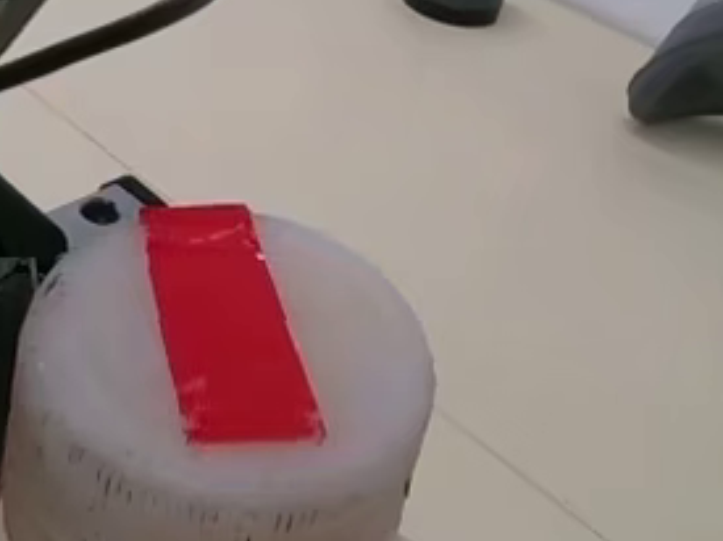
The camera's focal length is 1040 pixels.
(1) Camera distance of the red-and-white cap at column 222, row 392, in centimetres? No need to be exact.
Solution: The depth of the red-and-white cap at column 222, row 392 is 10 cm.
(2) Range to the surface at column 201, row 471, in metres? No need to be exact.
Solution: The surface at column 201, row 471 lies at roughly 0.09 m from the camera.
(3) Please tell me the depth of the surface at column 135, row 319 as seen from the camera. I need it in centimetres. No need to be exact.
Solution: The range from the camera to the surface at column 135, row 319 is 10 cm.
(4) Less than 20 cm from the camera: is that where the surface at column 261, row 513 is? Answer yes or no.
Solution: yes
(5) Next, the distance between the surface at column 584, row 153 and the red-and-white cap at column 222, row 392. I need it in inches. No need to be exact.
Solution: The direct distance between the surface at column 584, row 153 and the red-and-white cap at column 222, row 392 works out to 18 in.
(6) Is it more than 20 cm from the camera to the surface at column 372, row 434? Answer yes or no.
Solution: no
